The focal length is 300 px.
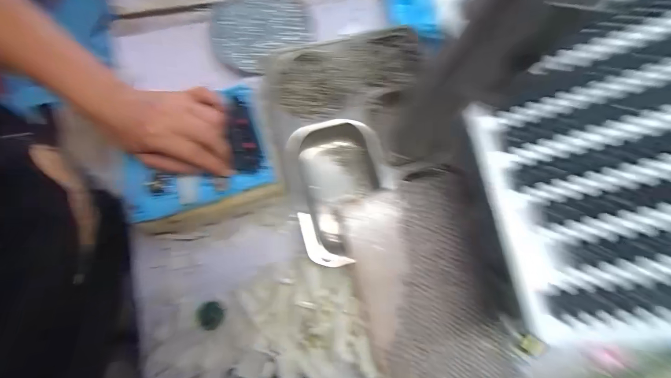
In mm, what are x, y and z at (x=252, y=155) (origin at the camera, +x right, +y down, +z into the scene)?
(-99, -40, 357)

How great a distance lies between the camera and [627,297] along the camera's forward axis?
210 millimetres

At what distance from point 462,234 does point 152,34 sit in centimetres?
51.4

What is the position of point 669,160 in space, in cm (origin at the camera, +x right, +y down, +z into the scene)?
(22.9, -2.0, 20.5)

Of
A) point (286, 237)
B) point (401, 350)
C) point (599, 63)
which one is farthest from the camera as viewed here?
point (286, 237)

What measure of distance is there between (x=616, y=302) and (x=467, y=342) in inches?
6.44

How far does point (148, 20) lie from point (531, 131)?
0.518m

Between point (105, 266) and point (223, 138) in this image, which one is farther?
point (105, 266)

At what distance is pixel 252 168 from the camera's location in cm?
36.1

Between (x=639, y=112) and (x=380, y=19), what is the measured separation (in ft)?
1.140

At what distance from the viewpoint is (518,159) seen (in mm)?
246

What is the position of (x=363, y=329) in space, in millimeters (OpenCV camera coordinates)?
(31, 158, 335)

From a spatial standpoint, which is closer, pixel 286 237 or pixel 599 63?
pixel 599 63

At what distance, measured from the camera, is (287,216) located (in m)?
0.383

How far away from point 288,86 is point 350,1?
197 mm

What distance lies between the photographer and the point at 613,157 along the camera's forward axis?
0.719 feet

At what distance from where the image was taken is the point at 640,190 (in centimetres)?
21.0

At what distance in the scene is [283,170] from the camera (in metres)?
0.371

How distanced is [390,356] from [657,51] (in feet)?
1.131

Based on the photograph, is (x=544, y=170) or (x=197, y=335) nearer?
(x=544, y=170)

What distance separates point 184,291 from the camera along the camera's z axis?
1.177 feet

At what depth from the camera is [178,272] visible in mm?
365

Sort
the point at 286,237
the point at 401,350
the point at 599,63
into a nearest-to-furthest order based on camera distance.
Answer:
the point at 599,63, the point at 401,350, the point at 286,237
